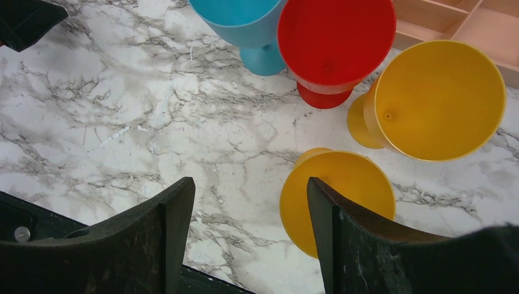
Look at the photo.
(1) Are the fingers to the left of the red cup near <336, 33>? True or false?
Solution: True
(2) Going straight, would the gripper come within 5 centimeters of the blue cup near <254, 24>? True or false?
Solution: True
